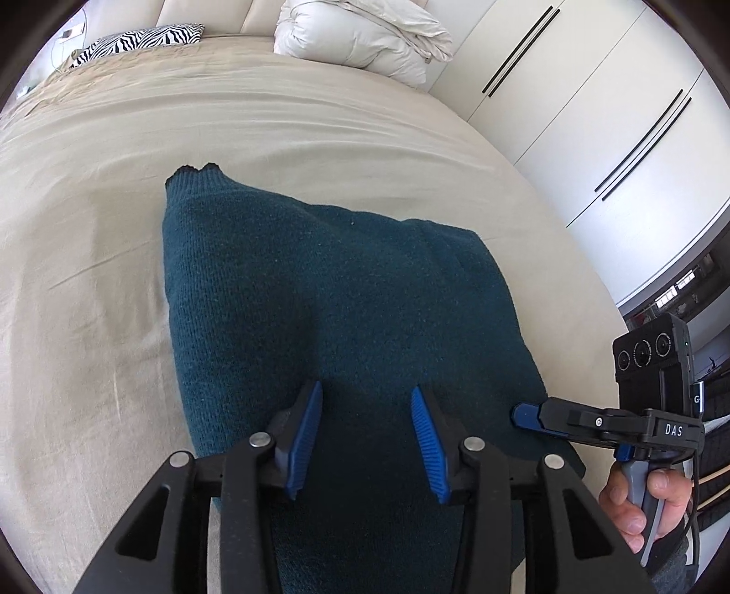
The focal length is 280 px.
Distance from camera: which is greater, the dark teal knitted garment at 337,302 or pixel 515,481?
dark teal knitted garment at 337,302
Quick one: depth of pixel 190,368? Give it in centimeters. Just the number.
9.3
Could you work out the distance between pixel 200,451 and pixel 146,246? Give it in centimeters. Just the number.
12.9
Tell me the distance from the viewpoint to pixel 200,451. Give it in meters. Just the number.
0.084
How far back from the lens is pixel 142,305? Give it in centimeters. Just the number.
11.6
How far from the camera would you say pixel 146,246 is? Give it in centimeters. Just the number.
13.1
